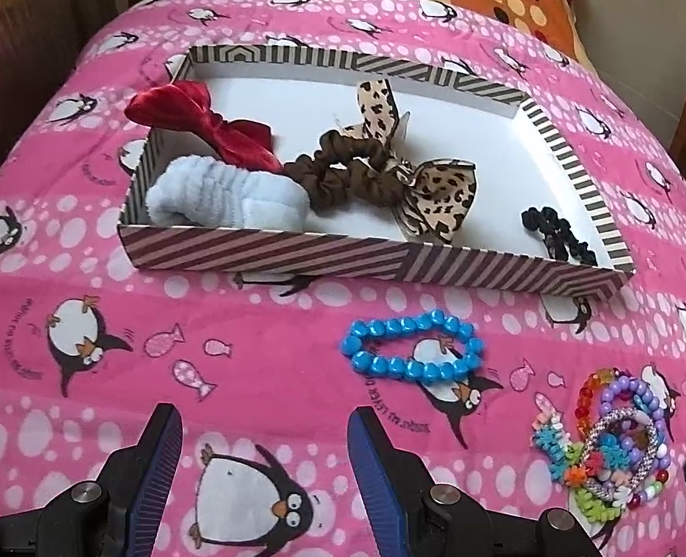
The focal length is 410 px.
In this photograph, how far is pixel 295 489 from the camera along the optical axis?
0.521 feet

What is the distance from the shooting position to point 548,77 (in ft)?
1.512

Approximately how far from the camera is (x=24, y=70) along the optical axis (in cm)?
37.4

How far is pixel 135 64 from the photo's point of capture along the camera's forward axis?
1.049ft

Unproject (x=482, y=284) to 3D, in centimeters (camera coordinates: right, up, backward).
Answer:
(8.5, -0.2, -23.9)

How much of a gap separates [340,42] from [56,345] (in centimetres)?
40.5

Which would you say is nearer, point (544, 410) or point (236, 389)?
point (236, 389)

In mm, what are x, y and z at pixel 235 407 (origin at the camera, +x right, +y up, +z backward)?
(-48, -58, -175)

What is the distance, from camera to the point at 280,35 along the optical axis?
39.8cm

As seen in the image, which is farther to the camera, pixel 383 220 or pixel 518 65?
pixel 518 65

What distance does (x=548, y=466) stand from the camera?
0.186 metres

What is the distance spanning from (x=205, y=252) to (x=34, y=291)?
4.16 inches

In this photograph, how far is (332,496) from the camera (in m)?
0.160

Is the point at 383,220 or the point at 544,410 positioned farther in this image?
the point at 383,220

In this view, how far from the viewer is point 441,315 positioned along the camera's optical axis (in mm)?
217

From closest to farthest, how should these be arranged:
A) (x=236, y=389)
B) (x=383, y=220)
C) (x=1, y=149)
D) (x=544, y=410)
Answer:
(x=236, y=389)
(x=544, y=410)
(x=383, y=220)
(x=1, y=149)

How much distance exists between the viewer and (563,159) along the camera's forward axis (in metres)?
0.322

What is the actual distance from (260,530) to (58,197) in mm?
236

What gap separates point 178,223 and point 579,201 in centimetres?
30.5

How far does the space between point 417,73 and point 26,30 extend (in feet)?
1.621

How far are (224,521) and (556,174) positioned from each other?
364 mm

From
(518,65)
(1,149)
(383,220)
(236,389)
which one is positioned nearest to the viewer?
(236,389)

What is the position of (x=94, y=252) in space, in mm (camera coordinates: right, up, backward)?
(-142, 18, -206)
